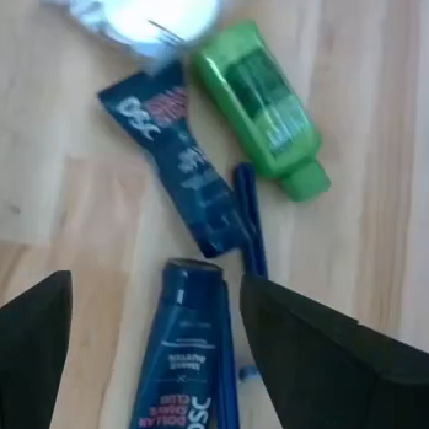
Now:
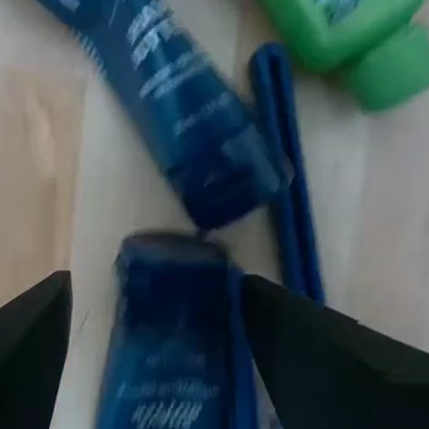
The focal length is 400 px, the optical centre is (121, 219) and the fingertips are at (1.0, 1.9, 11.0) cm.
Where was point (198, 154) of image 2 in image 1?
[210, 219]
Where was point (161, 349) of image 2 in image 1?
[186, 318]
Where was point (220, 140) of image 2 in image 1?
[221, 213]
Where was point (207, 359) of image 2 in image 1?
[211, 326]
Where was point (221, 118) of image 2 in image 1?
[223, 203]
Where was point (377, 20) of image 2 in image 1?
[297, 159]
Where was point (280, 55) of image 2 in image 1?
[250, 169]
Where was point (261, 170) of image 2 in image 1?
[240, 229]
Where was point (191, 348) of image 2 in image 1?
[202, 319]
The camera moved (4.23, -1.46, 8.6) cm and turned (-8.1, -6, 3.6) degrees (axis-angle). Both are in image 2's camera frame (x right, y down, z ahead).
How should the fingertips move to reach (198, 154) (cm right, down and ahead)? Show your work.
Match in image 1: (210, 219)
Lens distortion: small
Corrected for the turn = (210, 219) rotated by (8.1, 6, -3.6) degrees = (254, 154)
Parallax in x = 254 − 198 = 56 px
Pixels from centre = 254 − 121 = 133 px
Depth = (focal length × move right − pixels from centre × move ahead) / parallax = (400 × 4.23 − 133 × 8.6) / 56 = (1692 − 1143.8) / 56 = 548.2 / 56 = 9.8 cm
Right of the camera = (x − centre x) × depth / focal length = (198 − 121) × 9.8 / 400 = 1.9 cm
Down from the camera = (y − centre y) × depth / focal length = (154 − 219) × 9.8 / 400 = -1.6 cm
From the fingertips = (right, down, depth) − fingertips = (1.9, -1.6, 9.8) − (1.0, 1.9, 11.0) = (0.9, -3.5, -1.2) cm
Between the fingers? no
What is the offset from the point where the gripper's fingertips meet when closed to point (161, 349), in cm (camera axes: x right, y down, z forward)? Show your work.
Match in image 1: (186, 318)
Lens distortion: small
Corrected for the turn = (186, 318) rotated by (8.1, 6, -3.6) degrees = (232, 256)
Parallax in y = 256 − 349 = -93 px
Pixels from centre = 256 − 219 = 37 px
Depth = (focal length × move down − pixels from centre × move ahead) / parallax = (400 × (-1.46) − 37 × 8.6) / (-93) = (-584 − 318.2) / (-93) = -902.2 / (-93) = 9.7 cm
Right of the camera = (x − centre x) × depth / focal length = (161 − 121) × 9.7 / 400 = 1.0 cm
Down from the camera = (y − centre y) × depth / focal length = (349 − 219) × 9.7 / 400 = 3.2 cm
From the fingertips = (right, down, depth) − fingertips = (1.0, 3.2, 9.7) − (1.0, 1.9, 11.0) = (0.0, 1.3, -1.3) cm
Between the fingers? yes
